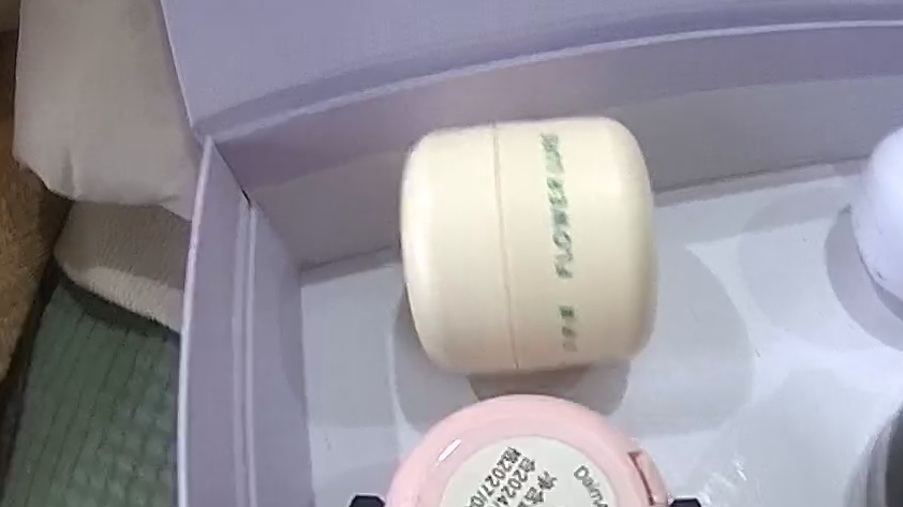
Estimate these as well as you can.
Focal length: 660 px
- What's the distance to the small white jar at pixel column 527, row 226 from the camera position? No need to be exact.
- Approx. 114 mm
- Tell me the width of the small white jar at pixel column 527, row 226 in the real world. No need to be exact.
- Approx. 45 mm
